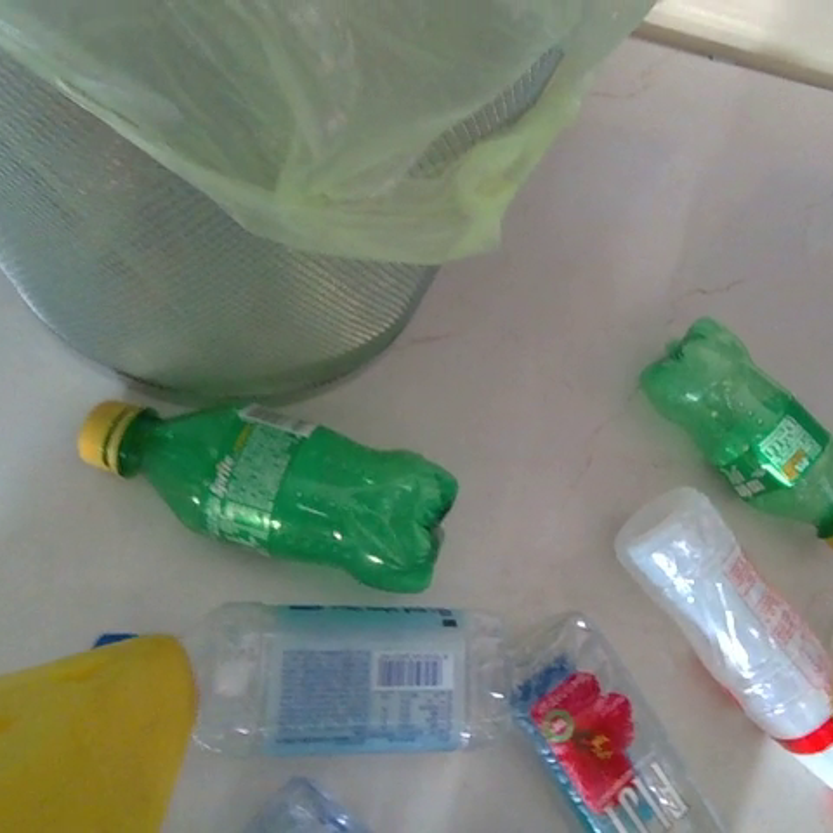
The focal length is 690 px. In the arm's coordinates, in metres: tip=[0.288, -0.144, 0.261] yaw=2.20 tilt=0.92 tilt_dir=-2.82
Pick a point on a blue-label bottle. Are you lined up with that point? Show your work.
Blue-label bottle: at (335, 679)
Spot straight below the gripper: (333, 698)
Gap right in the picture: about 0.001 m
Gap up in the picture: about 0.007 m
Picture right, in the arm's axes = (cos(yaw), sin(yaw)) = (cos(2.20), sin(2.20)) = (-0.589, 0.808)
Picture up, in the arm's axes = (-sin(yaw), cos(yaw)) = (-0.808, -0.589)
Move = gap right * picture right + gap up * picture up = 0.001 * (-0.589, 0.808) + 0.007 * (-0.808, -0.589) = (-0.006, -0.003) m
Target = tip + move = (0.288, -0.144) + (-0.006, -0.003) = (0.282, -0.147) m
Length of the move = sqrt((-0.006)^2 + (-0.003)^2) = 0.007 m
Lined up (within 0.02 m)? 0.007 < 0.02, so yes
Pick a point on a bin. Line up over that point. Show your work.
Bin: at (172, 261)
Spot straight below the gripper: (333, 698)
Gap right in the picture: about -0.069 m
Gap up in the picture: about 0.119 m
Picture right, in the arm's axes = (cos(yaw), sin(yaw)) = (cos(2.20), sin(2.20)) = (-0.589, 0.808)
Picture up, in the arm's axes = (-sin(yaw), cos(yaw)) = (-0.808, -0.589)
Move = gap right * picture right + gap up * picture up = -0.069 * (-0.589, 0.808) + 0.119 * (-0.808, -0.589) = (-0.056, -0.126) m
Target = tip + move = (0.288, -0.144) + (-0.056, -0.126) = (0.232, -0.270) m
Length of the move = sqrt((-0.056)^2 + (-0.126)^2) = 0.138 m
Lined up before moving (within 0.02 m)? 0.138 >= 0.02, so no
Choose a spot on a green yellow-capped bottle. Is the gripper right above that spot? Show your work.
Green yellow-capped bottle: at (276, 495)
Spot straight below the gripper: (333, 698)
Gap right in the picture: about -0.029 m
Gap up in the picture: about 0.076 m
Picture right, in the arm's axes = (cos(yaw), sin(yaw)) = (cos(2.20), sin(2.20)) = (-0.589, 0.808)
Picture up, in the arm's axes = (-sin(yaw), cos(yaw)) = (-0.808, -0.589)
Move = gap right * picture right + gap up * picture up = -0.029 * (-0.589, 0.808) + 0.076 * (-0.808, -0.589) = (-0.044, -0.068) m
Target = tip + move = (0.288, -0.144) + (-0.044, -0.068) = (0.244, -0.212) m
Length of the move = sqrt((-0.044)^2 + (-0.068)^2) = 0.081 m
Lined up (within 0.02 m)? 0.081 >= 0.02, so no
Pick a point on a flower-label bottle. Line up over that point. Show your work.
Flower-label bottle: at (604, 748)
Spot straight below the gripper: (333, 698)
Gap right in the picture: about 0.114 m
Gap up in the picture: about -0.020 m
Picture right, in the arm's axes = (cos(yaw), sin(yaw)) = (cos(2.20), sin(2.20)) = (-0.589, 0.808)
Picture up, in the arm's axes = (-sin(yaw), cos(yaw)) = (-0.808, -0.589)
Move = gap right * picture right + gap up * picture up = 0.114 * (-0.589, 0.808) + (-0.020) * (-0.808, -0.589) = (-0.051, 0.104) m
Target = tip + move = (0.288, -0.144) + (-0.051, 0.104) = (0.237, -0.040) m
Length of the move = sqrt((-0.051)^2 + 0.104^2) = 0.116 m
Lined up before moving (within 0.02 m)? 0.116 >= 0.02, so no
